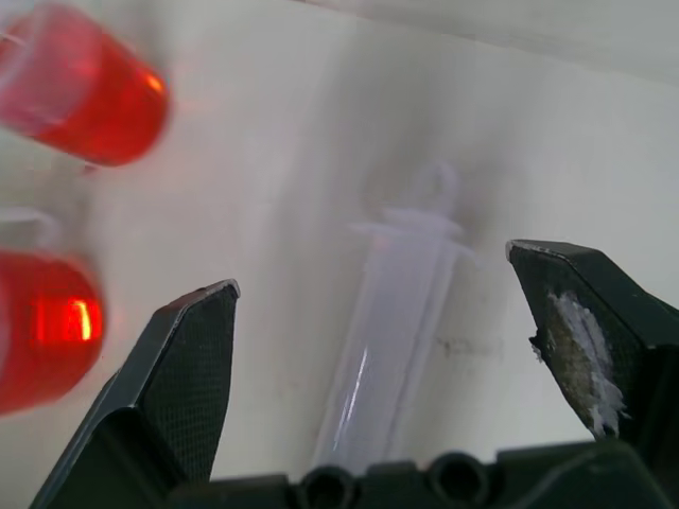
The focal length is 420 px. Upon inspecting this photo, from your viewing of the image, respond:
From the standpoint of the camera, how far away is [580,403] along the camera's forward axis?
7.5 centimetres

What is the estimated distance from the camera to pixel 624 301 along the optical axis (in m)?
0.065

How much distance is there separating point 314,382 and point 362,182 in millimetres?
85

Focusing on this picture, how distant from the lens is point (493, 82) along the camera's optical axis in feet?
0.577

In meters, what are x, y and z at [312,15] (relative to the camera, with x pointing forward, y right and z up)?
(0.196, -0.011, 0.112)

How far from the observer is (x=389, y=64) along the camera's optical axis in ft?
0.610

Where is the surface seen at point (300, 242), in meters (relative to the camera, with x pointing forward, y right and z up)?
(0.182, -0.015, 0.005)

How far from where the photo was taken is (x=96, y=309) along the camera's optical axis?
0.638 ft

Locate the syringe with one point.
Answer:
(392, 338)

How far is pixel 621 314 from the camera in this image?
6.3cm

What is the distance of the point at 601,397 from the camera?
0.226ft

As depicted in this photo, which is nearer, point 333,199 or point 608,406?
point 608,406

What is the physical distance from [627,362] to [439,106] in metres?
0.140

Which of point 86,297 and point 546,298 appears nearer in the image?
point 546,298

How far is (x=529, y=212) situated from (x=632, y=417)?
0.110 metres

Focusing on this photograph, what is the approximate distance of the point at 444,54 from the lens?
7.18 inches

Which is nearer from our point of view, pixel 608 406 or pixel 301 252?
pixel 608 406
